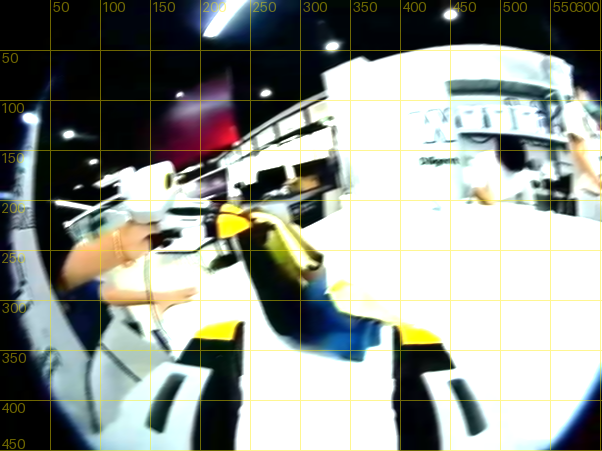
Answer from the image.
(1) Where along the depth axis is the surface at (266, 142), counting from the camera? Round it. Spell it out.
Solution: Four hundred sixty-three centimetres
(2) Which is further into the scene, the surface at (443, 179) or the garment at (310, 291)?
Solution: The surface at (443, 179)
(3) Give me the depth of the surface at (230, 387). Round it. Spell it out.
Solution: Six centimetres
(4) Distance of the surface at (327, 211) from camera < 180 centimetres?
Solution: No
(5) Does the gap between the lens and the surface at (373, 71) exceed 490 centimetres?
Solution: No
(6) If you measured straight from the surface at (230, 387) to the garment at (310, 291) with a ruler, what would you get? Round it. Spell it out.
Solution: Twenty-four centimetres
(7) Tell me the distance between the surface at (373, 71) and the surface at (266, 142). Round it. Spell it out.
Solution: Three hundred thirty-one centimetres
